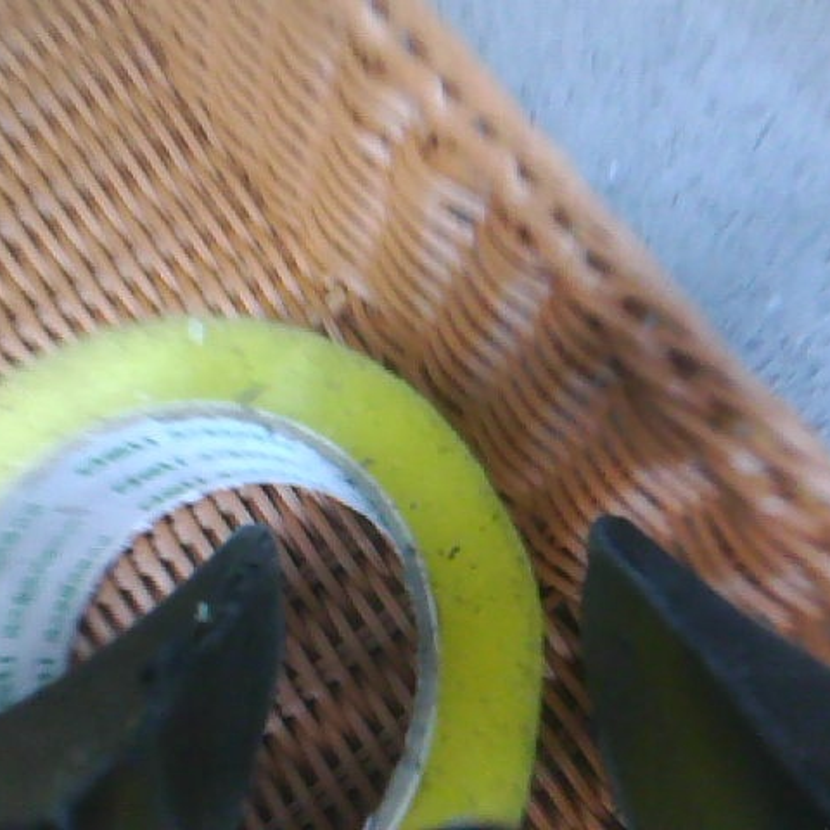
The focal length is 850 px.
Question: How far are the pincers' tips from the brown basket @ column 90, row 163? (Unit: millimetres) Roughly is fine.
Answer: It's 160 millimetres.

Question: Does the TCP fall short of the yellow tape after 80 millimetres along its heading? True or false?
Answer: false

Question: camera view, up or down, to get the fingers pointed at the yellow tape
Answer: Move up in the image.

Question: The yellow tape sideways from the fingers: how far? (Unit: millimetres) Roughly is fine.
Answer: Close to 23 millimetres to the left.

